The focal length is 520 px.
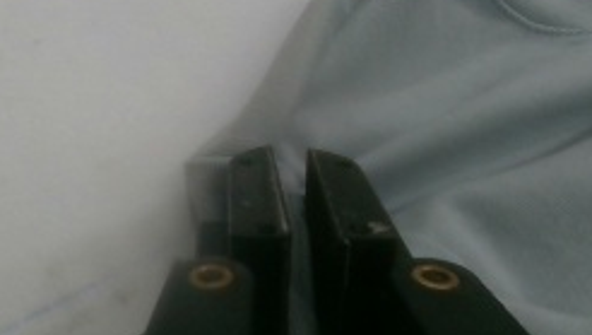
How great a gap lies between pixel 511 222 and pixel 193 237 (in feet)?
0.20

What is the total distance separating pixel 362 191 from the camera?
0.09 metres

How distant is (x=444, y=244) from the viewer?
0.333 feet

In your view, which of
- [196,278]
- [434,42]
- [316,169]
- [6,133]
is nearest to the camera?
[196,278]

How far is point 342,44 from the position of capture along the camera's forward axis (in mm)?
134

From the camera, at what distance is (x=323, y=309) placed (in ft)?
0.28

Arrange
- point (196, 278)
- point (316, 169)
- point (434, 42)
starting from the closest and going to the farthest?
1. point (196, 278)
2. point (316, 169)
3. point (434, 42)

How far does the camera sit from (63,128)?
121 mm

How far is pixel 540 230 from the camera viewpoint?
105mm

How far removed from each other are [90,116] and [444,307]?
0.305ft

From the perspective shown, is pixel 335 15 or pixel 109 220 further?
pixel 335 15

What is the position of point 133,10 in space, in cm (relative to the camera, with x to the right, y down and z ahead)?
(-4.5, -4.4, 14.2)

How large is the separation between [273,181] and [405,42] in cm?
7.0

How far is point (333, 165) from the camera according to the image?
0.10 metres

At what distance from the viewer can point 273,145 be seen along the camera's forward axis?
0.11m

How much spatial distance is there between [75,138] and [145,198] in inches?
0.93

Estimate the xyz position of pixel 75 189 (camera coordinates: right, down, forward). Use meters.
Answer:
(-0.050, 0.005, 0.113)

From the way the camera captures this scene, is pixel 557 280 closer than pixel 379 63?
Yes

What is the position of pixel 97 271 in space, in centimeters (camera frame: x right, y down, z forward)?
(-4.2, 2.2, 10.5)

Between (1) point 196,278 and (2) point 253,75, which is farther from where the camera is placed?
(2) point 253,75

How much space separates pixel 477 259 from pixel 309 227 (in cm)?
3.3

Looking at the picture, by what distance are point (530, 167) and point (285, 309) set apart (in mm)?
66

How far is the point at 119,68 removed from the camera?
0.13 m
